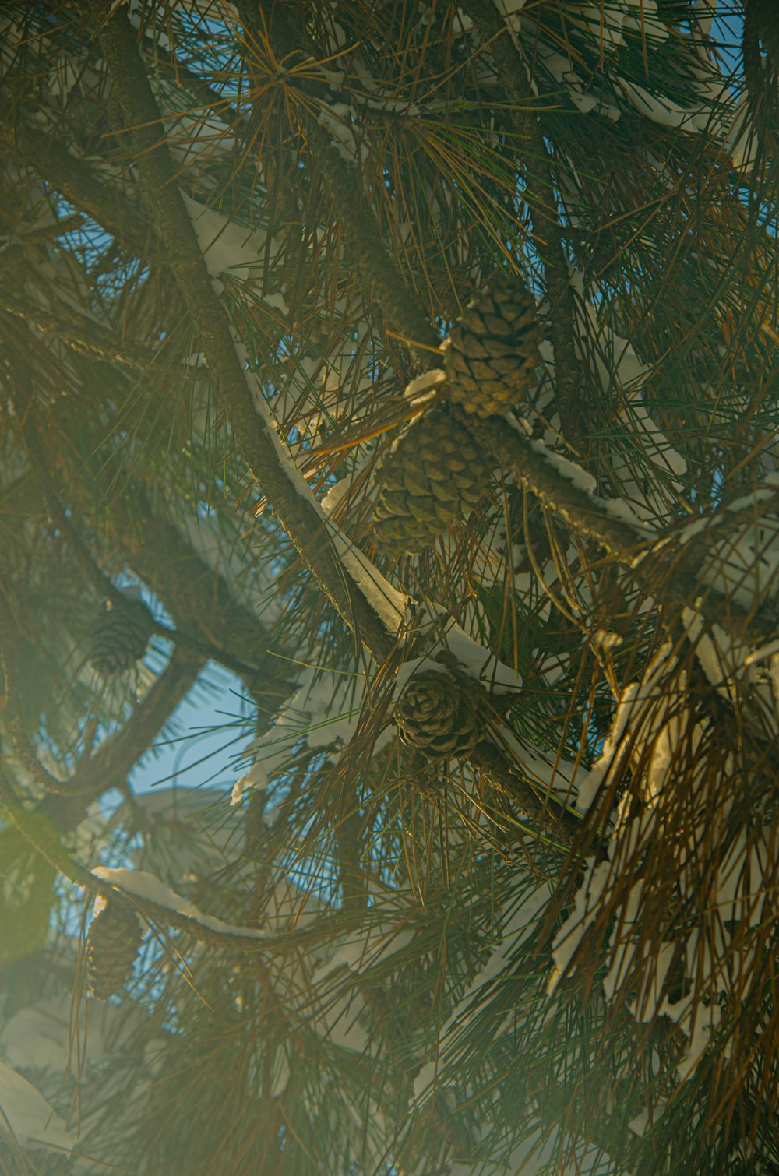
From end to end, how long is the small pine cone at <430, 481>?
Answer: At full length, the small pine cone at <430, 481> measures close to 7.4cm.
The snow patch on branch at <168, 899> — how long is it?
Answer: Taking its longest dimension, the snow patch on branch at <168, 899> measures about 13.5cm.
I want to know how far the snow patch on branch at <168, 899> is from the camera.
Answer: Looking through the camera, the snow patch on branch at <168, 899> is about 99.9cm away.
